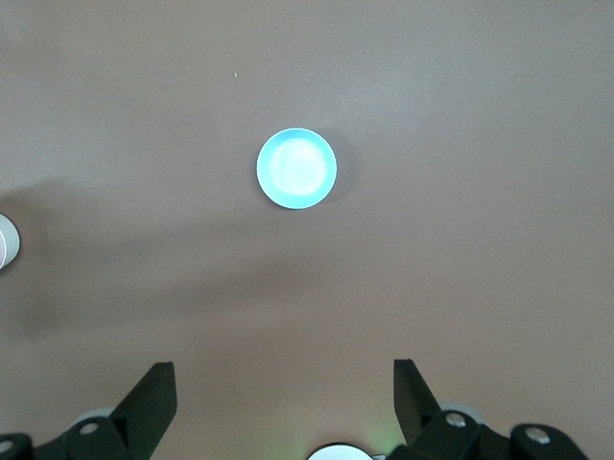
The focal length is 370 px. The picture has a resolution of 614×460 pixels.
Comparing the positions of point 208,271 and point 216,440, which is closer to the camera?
point 208,271

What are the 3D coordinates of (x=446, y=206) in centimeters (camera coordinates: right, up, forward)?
(22.3, 4.1, 60.4)

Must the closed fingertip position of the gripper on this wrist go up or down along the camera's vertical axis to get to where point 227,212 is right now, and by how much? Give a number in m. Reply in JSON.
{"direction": "up", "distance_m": 0.092}

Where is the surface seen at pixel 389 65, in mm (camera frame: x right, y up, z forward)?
(121, 252, 561)

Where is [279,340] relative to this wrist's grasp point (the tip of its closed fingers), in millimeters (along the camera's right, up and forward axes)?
(-42, -135, 498)

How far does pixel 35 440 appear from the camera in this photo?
28.34 inches

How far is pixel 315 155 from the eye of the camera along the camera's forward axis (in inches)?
22.77

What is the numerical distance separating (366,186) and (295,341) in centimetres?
30.1

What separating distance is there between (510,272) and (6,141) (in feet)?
2.836

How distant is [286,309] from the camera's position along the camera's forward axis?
2.129 ft

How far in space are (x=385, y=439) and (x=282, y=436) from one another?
0.195 meters

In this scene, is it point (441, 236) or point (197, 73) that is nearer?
point (197, 73)

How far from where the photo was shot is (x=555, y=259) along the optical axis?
0.616 m

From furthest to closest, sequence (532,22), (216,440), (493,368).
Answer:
(216,440) > (493,368) > (532,22)

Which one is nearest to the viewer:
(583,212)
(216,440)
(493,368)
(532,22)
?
(532,22)

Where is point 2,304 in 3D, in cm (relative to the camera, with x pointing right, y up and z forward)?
(-55.4, -13.1, 66.3)

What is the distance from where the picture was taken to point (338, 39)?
0.556 meters

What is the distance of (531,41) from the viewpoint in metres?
0.548

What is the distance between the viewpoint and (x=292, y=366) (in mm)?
672

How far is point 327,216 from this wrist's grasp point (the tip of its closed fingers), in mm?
459

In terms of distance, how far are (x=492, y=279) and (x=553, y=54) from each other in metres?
0.360

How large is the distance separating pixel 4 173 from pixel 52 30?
0.247 meters

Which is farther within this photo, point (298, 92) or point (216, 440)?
point (216, 440)

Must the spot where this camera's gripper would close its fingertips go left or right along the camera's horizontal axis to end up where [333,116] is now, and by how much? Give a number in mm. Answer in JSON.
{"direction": "right", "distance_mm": 48}

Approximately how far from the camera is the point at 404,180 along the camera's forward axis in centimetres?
59.7

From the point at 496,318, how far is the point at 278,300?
0.380m

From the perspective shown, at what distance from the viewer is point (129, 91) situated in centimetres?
58.0
